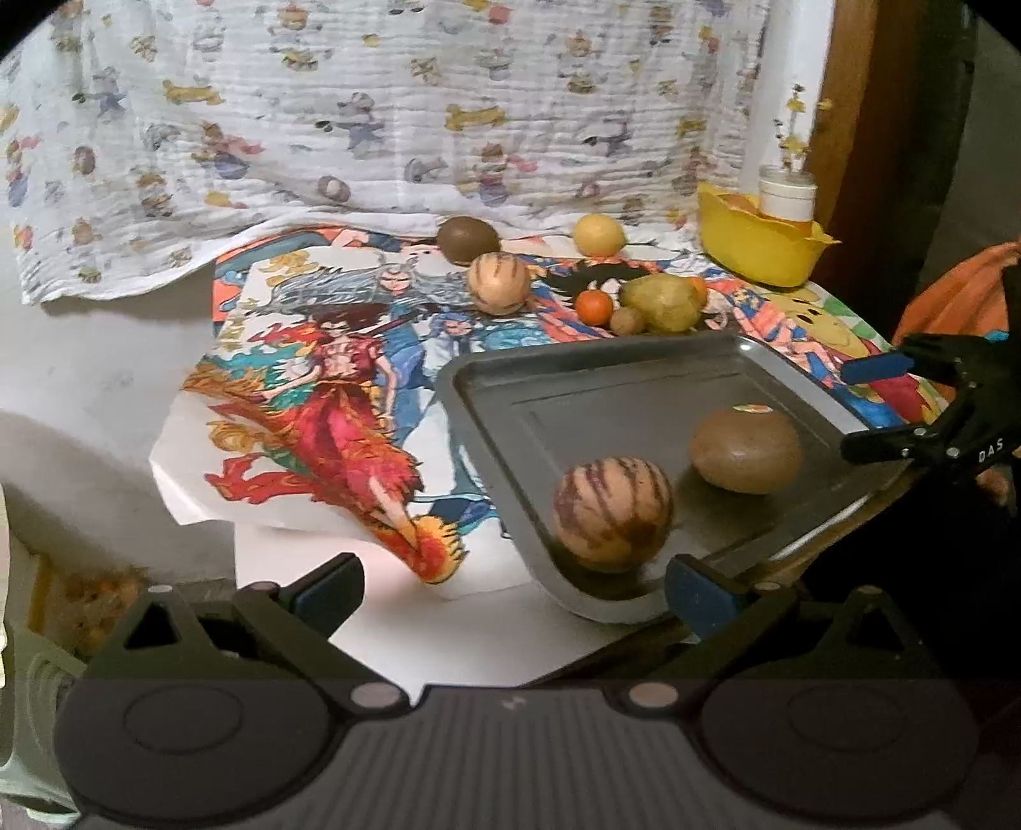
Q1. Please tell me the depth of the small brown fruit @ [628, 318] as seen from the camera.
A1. Somewhere near 0.372 m.

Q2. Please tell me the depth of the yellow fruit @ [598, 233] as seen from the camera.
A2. Somewhere near 0.505 m.

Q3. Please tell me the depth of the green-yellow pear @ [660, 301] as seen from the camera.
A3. Somewhere near 0.368 m.

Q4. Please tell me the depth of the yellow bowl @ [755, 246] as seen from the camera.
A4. Somewhere near 0.517 m.

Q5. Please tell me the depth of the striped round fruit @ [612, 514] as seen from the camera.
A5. Somewhere near 0.177 m.

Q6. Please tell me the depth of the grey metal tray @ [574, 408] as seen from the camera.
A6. Somewhere near 0.300 m.

